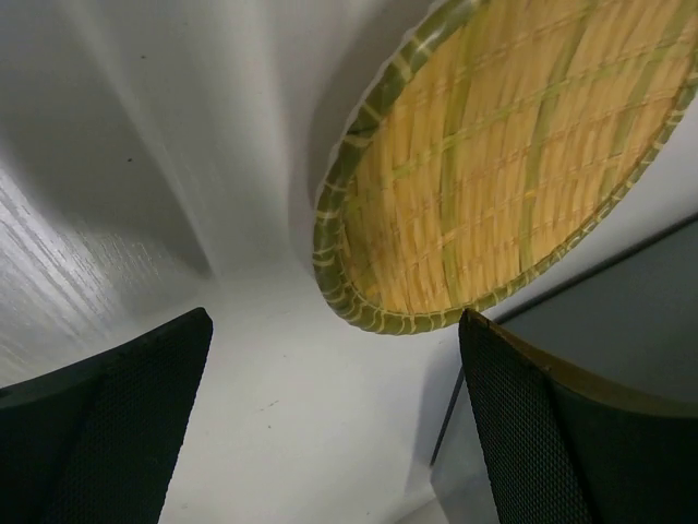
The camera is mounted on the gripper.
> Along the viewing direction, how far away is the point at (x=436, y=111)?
approx. 13.3 centimeters
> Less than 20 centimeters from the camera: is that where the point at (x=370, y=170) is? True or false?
true
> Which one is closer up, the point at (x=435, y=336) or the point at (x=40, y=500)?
the point at (x=40, y=500)
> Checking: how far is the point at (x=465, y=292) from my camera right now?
approx. 22.0 centimeters
